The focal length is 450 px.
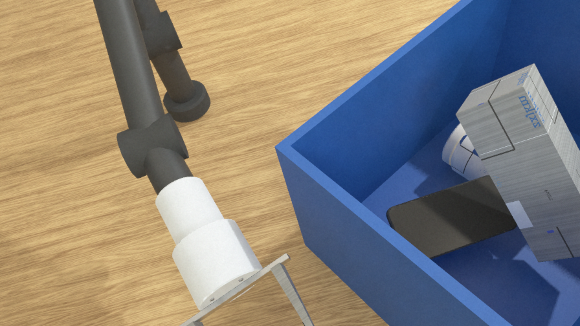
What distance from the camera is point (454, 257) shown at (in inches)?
22.48

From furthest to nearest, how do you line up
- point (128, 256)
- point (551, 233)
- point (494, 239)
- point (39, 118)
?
point (39, 118)
point (128, 256)
point (494, 239)
point (551, 233)

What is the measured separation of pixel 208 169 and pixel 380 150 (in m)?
0.286

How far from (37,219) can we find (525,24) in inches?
30.49

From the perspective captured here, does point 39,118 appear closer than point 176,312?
No

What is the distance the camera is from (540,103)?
434mm

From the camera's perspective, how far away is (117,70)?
0.525 metres

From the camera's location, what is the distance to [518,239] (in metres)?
0.571

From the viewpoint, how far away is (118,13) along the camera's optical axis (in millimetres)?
526

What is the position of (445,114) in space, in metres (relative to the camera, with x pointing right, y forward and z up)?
(0.228, 0.664, 0.071)

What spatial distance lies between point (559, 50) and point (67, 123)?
80.8cm

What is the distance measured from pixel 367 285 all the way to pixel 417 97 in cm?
24.0

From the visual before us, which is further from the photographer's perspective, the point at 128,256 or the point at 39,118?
the point at 39,118

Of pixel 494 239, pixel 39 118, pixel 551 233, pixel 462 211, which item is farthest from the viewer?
pixel 39 118

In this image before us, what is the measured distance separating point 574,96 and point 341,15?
1.473 ft

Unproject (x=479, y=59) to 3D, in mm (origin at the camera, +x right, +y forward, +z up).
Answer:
(266, 634, 145)

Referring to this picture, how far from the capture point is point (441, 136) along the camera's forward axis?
0.683 meters

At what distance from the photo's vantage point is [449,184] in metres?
0.633

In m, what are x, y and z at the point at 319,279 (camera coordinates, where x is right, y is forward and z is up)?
(0.038, 0.586, -0.151)

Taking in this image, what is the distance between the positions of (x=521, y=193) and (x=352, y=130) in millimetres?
184

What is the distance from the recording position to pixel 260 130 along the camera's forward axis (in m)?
0.753

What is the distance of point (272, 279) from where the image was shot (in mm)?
597

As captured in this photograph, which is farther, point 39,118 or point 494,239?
point 39,118
